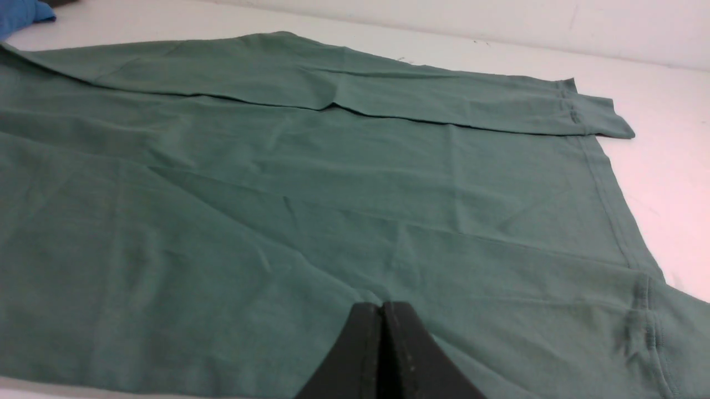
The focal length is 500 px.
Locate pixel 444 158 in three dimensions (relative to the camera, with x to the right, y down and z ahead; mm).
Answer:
(72, -46, 462)

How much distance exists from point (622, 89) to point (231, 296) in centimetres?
56.3

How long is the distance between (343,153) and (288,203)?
9.1cm

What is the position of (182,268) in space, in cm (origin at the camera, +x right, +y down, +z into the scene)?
(-11.8, 3.9, 32.4)

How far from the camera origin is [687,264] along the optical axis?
0.368 metres

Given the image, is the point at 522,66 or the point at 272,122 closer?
the point at 272,122

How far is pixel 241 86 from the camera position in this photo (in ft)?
1.806

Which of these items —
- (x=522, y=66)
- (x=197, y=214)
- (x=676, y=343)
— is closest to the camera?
(x=676, y=343)

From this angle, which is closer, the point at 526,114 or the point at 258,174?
the point at 258,174

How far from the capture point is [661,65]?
73.2cm

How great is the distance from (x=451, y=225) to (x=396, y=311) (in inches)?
10.97

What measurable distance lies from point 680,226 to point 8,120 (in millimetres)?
581

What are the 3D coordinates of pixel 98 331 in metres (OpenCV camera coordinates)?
(-0.148, 0.068, 0.280)

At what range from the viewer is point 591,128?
1.761 feet

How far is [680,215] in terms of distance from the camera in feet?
1.373

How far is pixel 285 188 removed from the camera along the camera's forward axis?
1.329ft

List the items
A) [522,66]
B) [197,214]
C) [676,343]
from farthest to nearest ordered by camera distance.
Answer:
[522,66] → [197,214] → [676,343]

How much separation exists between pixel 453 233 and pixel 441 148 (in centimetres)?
12.9

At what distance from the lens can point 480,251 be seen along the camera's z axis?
359mm

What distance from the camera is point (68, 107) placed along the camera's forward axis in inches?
19.23

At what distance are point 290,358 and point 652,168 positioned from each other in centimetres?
39.1

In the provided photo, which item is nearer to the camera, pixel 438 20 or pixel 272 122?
pixel 272 122

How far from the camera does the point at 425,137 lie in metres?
0.492
